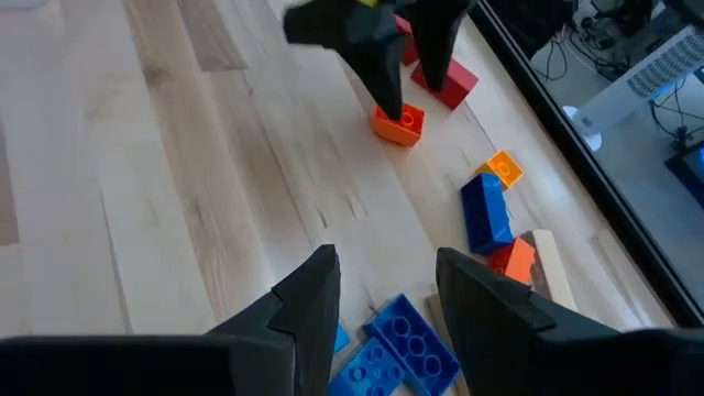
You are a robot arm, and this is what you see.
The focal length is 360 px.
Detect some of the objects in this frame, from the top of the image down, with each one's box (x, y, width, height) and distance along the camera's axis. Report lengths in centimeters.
1. orange toy brick: [475, 150, 49, 40]; 34.3 cm
2. blue toy brick: [461, 173, 53, 82]; 29.9 cm
3. wooden block: [526, 230, 52, 81]; 30.9 cm
4. orange toy brick: [488, 238, 47, 46]; 28.3 cm
5. blue toy brick: [363, 294, 97, 102]; 23.8 cm
6. blue toy brick: [329, 338, 76, 58]; 22.3 cm

